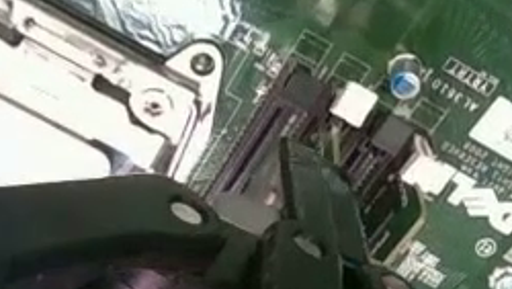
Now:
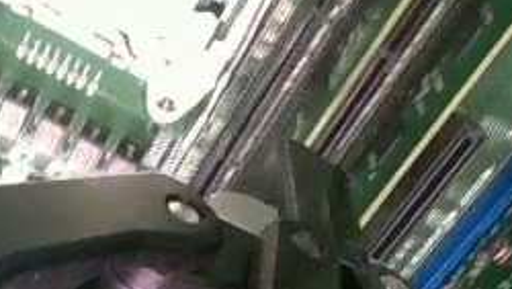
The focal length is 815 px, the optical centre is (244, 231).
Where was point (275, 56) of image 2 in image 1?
out of view
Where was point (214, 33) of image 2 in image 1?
out of view
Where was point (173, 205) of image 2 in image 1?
on the gripper
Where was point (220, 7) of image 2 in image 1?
hidden
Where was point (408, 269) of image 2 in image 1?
out of view
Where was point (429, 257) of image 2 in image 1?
out of view
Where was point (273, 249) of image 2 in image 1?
on the gripper
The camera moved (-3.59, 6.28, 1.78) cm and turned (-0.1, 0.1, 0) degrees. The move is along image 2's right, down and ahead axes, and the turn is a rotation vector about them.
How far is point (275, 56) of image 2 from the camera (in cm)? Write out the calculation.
Match in image 1: out of view, so can't triangulate
Depth ≈ 19.8 cm
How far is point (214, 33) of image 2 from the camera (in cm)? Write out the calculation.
Match in image 1: out of view, so can't triangulate
Depth ≈ 19.4 cm
